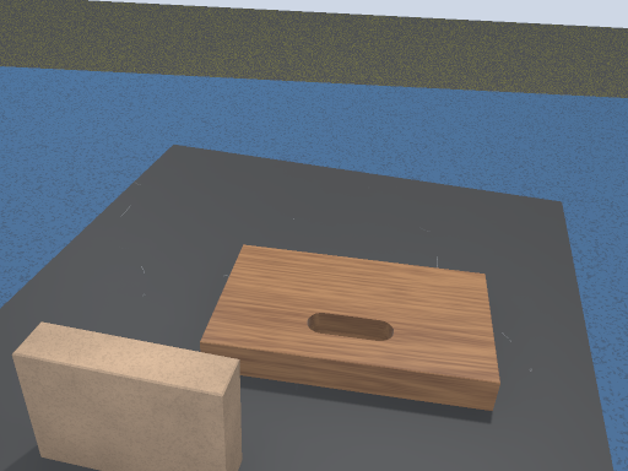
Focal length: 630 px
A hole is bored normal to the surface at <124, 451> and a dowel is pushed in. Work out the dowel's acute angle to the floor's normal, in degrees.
approximately 90°

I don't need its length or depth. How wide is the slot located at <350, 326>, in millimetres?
approximately 20 millimetres

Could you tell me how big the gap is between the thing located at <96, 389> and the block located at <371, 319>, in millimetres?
approximately 59 millimetres

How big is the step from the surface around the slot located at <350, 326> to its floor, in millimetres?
approximately 15 millimetres

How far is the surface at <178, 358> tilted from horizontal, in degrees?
approximately 0°

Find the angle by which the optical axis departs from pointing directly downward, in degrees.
approximately 57°

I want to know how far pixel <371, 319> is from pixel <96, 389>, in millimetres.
approximately 181 millimetres

